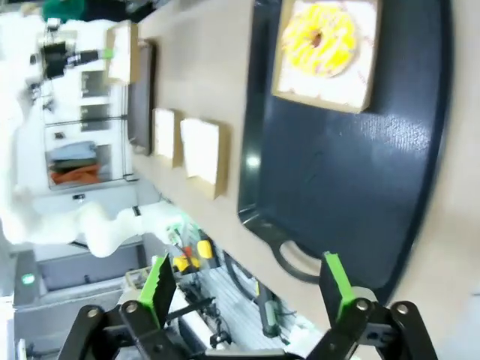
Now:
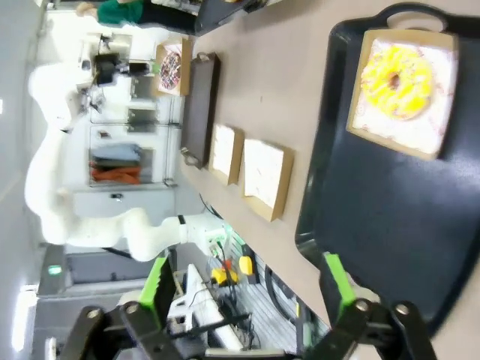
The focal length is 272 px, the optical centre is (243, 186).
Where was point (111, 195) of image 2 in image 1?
[73, 196]
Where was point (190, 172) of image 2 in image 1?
[140, 161]
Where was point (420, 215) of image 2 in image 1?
[358, 174]
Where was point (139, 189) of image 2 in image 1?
[100, 187]
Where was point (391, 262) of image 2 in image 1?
[335, 227]
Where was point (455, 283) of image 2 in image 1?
[406, 243]
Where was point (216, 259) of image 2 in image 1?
[175, 247]
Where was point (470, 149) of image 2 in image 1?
[405, 99]
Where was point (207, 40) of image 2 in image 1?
[144, 25]
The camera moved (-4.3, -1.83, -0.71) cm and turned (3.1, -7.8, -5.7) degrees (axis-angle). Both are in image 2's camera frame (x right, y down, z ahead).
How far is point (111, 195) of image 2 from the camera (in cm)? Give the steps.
In image 1: (73, 196)
Lens distortion: too large to triangulate
Estimated depth ~ 391.8 cm
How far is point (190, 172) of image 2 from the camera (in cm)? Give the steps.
In image 1: (140, 161)
Lens distortion: too large to triangulate
Estimated depth ~ 103.7 cm
